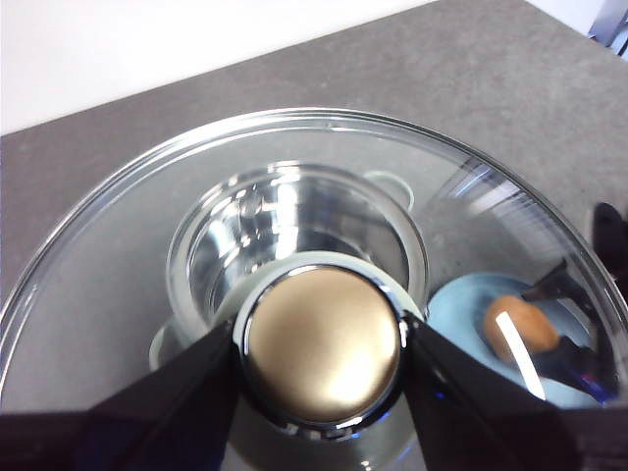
**From where this photo was taken, how far away is the plate at column 456, row 309 in centimetres? Spell it out.**
fifty-four centimetres

**From where this photo was taken, how far away is point column 317, row 430 in centimetres? Spell it out.**
ten centimetres

**From where this photo was taken, how far away is point column 323, row 38 in centimetres? Spell it out.**
ninety centimetres

**From where this photo was taken, how far away is point column 496, row 300 in centimetres? Spell it out.**
fifty-two centimetres

**From where this photo was taken, how far away is point column 248, row 38 in centimetres? Spell it out.**
eighty-two centimetres

**From where this photo was taken, how far away is point column 560, row 279 in centimetres? Spell it out.**
eighteen centimetres

**Tell me the distance from the camera to point column 327, row 56. In centimetres, please. Spell it out.**
eighty-six centimetres

**What's the distance from my viewpoint to point column 567, row 423 in centimetres? Spell it out.**
six centimetres

